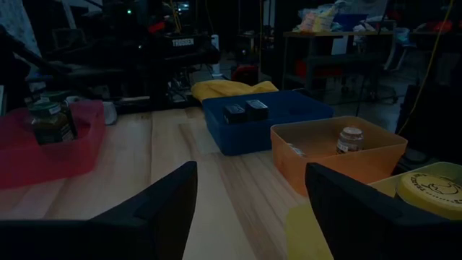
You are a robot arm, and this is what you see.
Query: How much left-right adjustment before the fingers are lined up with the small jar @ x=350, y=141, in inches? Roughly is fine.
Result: right: 8 inches
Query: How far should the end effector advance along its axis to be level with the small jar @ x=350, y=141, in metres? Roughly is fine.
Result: about 0.28 metres
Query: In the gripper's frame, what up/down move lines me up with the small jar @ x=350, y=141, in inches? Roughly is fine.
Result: down: 4 inches
